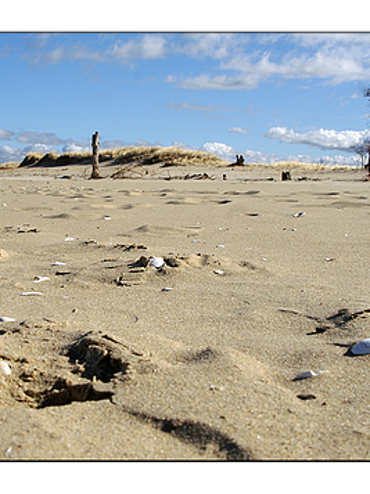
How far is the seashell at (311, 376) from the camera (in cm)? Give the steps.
Edge pixels: (292, 379), (325, 373)
Real span ≈ 10.8 cm
Span in the image = √((325 − 292)² + (379 − 373)²) = 34 px
Focal length ≈ 520 px
Distance from the camera = focal length × real span ÷ span in the image = 520 × 10.8 ÷ 34 = 165.2 cm
